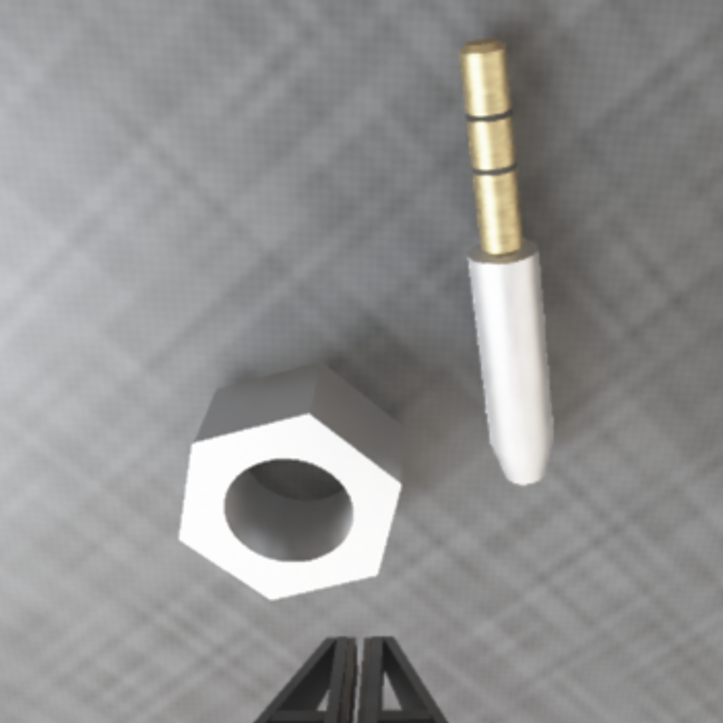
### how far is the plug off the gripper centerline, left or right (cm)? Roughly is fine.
right: 2cm

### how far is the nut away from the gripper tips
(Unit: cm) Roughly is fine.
3cm

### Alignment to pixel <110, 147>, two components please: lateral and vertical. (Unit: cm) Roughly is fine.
left: 4cm / up: 6cm

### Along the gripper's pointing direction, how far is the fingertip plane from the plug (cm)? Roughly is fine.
3cm

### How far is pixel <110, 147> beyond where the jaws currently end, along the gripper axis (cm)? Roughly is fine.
4cm

